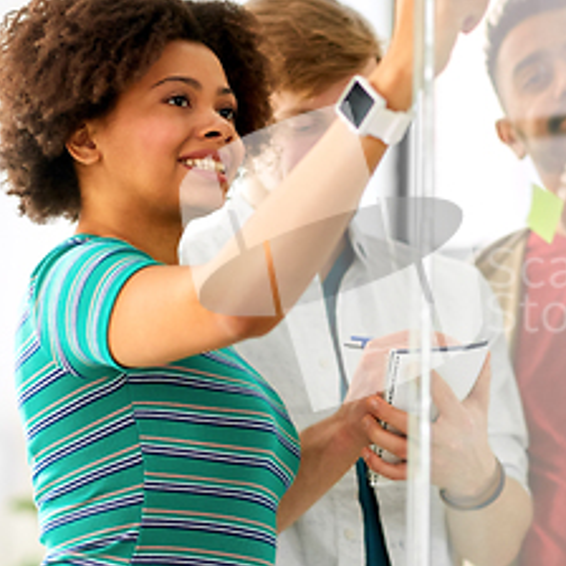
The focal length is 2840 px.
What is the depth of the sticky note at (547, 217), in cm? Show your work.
Edges: (549, 190), (542, 239)
True span ≈ 5.2 cm
Span in the image = √((549 − 542)² + (239 − 190)²) = 49 px
Distance = focal length × true span / span in the image = 2840 × 5.2 / 49 = 301.4 cm
